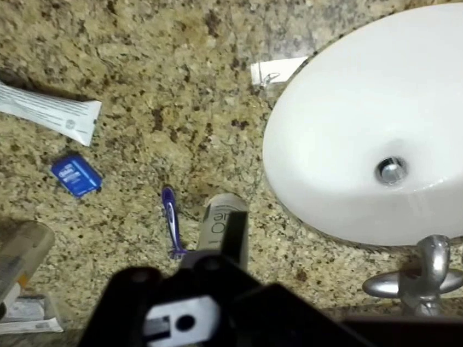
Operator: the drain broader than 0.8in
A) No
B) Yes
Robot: B
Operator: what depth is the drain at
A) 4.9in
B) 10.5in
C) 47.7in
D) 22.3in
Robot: D
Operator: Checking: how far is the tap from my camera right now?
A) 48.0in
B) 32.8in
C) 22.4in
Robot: C
